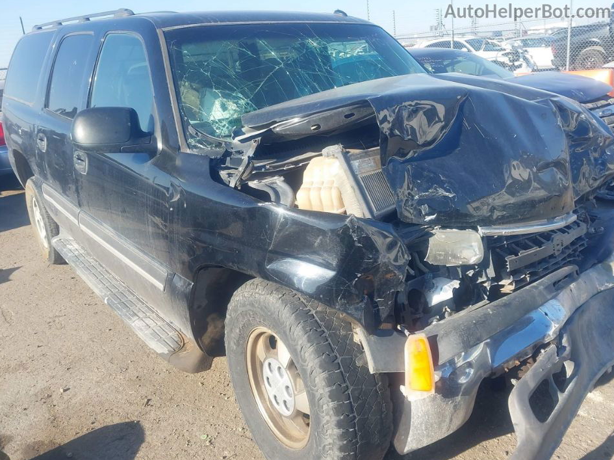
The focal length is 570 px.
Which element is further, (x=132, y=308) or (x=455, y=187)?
(x=132, y=308)

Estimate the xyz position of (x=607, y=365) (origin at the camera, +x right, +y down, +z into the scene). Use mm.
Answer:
(1315, 594, 2497)

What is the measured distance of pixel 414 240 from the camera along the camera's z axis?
2325 mm

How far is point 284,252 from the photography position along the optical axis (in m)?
2.20

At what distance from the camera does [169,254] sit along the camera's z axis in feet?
9.53

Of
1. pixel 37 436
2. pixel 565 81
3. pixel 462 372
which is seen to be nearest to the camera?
pixel 462 372

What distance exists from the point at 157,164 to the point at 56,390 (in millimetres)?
1611

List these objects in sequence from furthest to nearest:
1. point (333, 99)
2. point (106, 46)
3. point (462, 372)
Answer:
point (106, 46)
point (333, 99)
point (462, 372)

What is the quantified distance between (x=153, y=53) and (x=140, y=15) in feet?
1.98

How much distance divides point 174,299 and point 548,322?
1763 mm

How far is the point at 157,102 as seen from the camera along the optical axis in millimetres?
2974

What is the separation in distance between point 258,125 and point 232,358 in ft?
3.59

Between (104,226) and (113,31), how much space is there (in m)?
1.25

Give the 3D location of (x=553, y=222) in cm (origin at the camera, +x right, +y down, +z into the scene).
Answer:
(107, -3, 247)

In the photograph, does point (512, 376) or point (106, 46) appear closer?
point (512, 376)

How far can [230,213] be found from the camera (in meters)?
2.41

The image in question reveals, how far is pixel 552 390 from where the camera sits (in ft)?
7.55

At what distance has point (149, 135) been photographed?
117 inches

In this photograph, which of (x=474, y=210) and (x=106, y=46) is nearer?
(x=474, y=210)

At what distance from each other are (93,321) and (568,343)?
3382 mm

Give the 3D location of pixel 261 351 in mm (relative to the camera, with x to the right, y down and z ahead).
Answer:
(-206, 549, 2565)

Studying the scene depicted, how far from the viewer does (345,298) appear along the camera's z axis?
203cm

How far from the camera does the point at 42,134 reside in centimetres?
440
